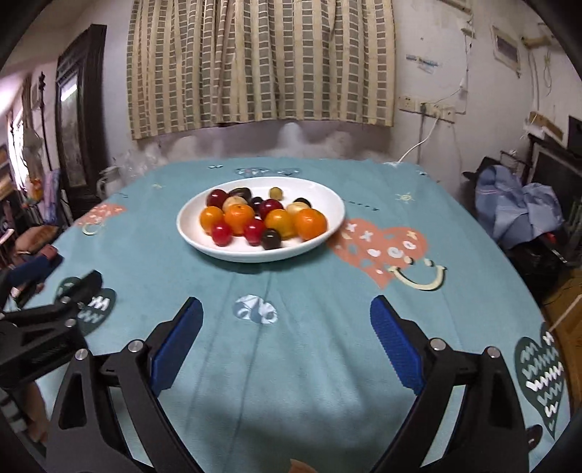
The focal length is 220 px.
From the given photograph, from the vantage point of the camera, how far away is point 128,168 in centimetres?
93.4

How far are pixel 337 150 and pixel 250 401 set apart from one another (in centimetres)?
111.8

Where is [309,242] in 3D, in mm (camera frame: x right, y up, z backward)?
(23, -6, -249)

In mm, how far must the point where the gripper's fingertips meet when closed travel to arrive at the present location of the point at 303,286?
112

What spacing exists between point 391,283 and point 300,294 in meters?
0.103

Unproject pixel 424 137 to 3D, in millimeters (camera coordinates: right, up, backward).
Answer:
(710, 522, -920)

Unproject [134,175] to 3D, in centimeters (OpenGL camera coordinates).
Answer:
(-87.0, 35.2, -100.8)

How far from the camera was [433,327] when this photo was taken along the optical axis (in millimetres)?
172

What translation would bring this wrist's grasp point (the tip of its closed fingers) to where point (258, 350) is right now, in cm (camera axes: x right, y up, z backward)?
(-2.7, -6.1, -4.6)

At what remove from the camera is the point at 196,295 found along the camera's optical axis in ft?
0.745

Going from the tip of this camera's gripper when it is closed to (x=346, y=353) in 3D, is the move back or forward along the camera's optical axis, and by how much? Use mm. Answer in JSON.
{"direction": "forward", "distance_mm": 38}

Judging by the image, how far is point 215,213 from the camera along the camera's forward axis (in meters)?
0.305

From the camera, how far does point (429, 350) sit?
61mm

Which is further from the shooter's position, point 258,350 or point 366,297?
point 366,297

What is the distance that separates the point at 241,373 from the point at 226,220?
206 mm

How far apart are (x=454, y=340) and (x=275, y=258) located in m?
0.214

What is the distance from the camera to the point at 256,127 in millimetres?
1041

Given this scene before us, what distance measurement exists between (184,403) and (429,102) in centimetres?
134.7

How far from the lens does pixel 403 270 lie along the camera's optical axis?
241 mm

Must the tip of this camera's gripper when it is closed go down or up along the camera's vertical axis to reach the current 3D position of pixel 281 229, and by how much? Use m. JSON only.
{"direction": "up", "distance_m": 0.048}

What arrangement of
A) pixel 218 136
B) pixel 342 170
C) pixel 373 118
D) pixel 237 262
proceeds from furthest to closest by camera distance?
pixel 218 136 → pixel 373 118 → pixel 342 170 → pixel 237 262

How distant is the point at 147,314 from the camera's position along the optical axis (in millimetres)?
201

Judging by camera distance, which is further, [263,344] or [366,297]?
[366,297]

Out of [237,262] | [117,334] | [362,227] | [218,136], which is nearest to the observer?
[117,334]

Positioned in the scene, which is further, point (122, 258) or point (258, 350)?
point (122, 258)

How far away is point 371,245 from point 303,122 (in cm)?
92.2

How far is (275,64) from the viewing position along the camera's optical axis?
0.805 metres
